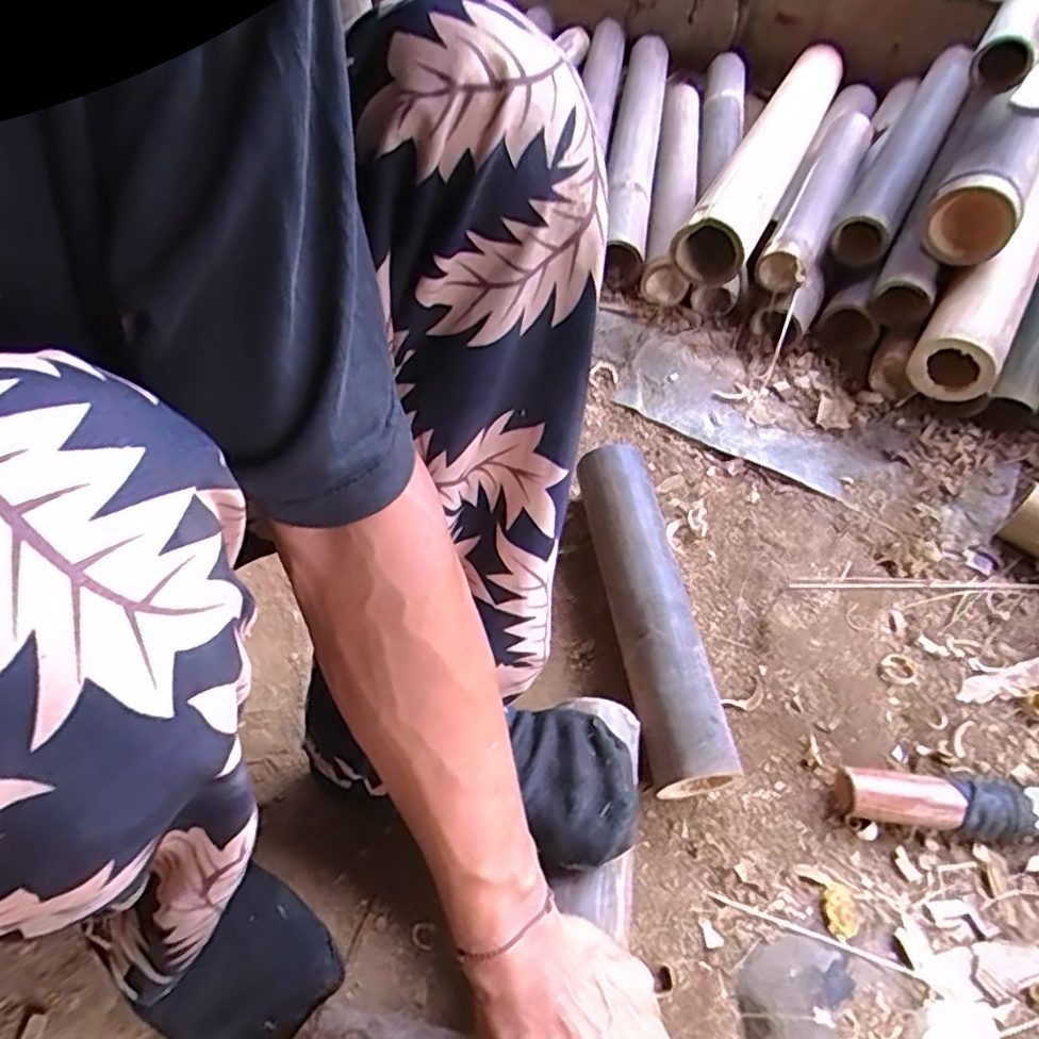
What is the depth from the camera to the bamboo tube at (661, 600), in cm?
57.7
